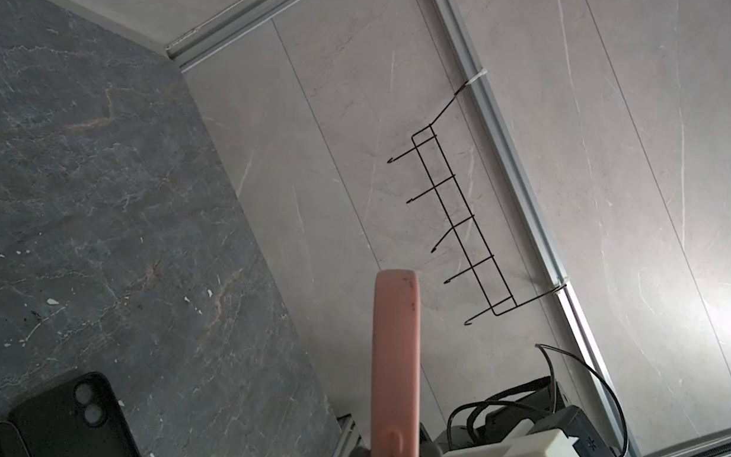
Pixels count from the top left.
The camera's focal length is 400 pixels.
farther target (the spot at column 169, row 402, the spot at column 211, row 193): the spot at column 211, row 193
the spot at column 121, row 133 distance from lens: 0.541 meters
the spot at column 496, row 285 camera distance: 0.705 meters
